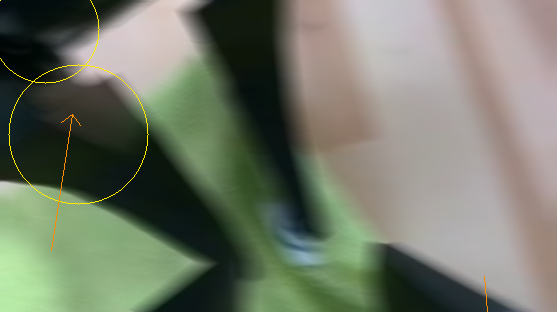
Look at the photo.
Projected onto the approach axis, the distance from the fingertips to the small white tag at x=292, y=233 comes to 0.030 meters.
